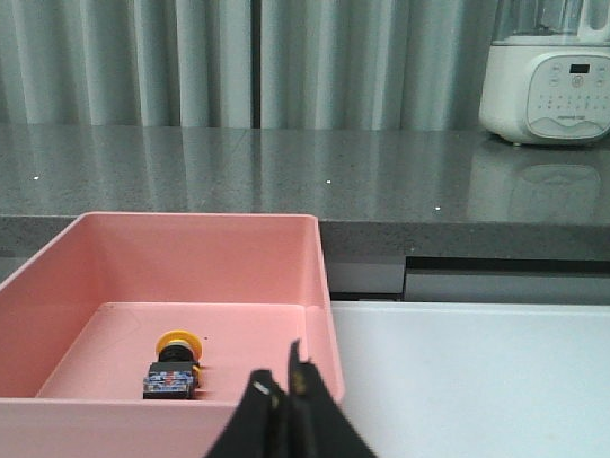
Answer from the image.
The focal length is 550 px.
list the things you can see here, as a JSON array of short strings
["pink bin", "small black object with a yellow-orange round top", "white appliance with a control panel", "dark speckled counter", "grey curtain or slatted panel", "white tabletop", "dark blurry gripper tips"]

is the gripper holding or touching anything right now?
No, it doesn't look like it's holding anything.

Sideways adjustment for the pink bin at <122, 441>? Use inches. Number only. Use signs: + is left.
3.3

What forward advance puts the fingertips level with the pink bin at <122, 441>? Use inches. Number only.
5.5

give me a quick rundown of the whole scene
An open pink container sits on the left of a white surface, with a small black and yellow-orange item inside it. Behind it is a dark speckled counter with a white kitchen-type appliance at the right, in front of a grey vertically ribbed backdrop. Dark, blurry gripper tips poke in from the bottom.

